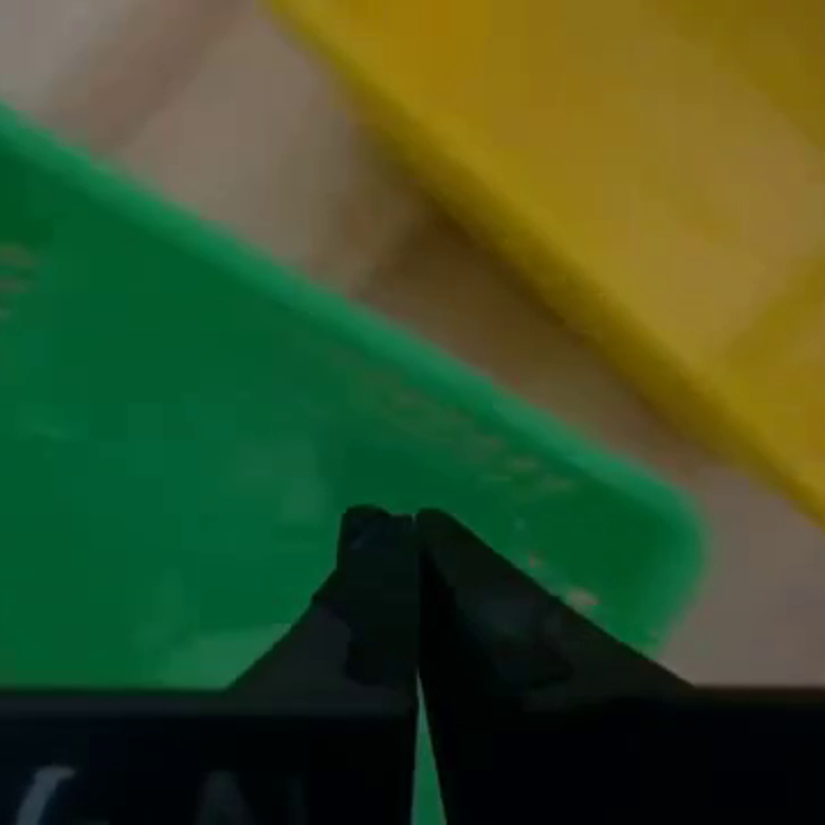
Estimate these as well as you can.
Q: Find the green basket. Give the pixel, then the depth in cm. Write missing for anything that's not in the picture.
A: (74, 484), 18.0 centimeters
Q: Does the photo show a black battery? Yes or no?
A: No.
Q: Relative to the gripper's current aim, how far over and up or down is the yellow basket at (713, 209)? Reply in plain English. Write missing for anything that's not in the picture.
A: Approximately 7.2 centimeters right and 4.3 centimeters up.
